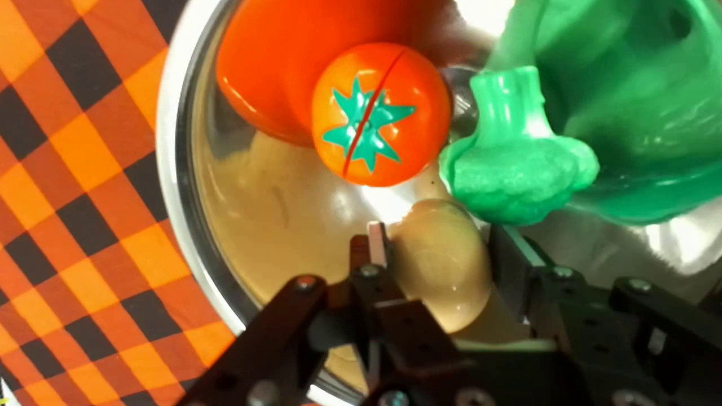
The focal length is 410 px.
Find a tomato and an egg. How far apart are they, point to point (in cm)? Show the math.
Tomato: pixel (381, 115), depth ≈ 15.5 cm
Egg: pixel (443, 265), depth ≈ 14.4 cm
Gap in the image plane ≈ 5.9 cm
Depth gap = 15.5 − 14.4 = 1.1 cm
Total distance = √(gap in the image plane² + depth gap²) = √(5.9² + 1.1²) = 6.0 cm
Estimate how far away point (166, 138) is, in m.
0.147
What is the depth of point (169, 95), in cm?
14.1
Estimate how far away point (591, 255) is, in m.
0.194
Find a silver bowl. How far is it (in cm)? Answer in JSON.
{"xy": [166, 129], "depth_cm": 14.6}
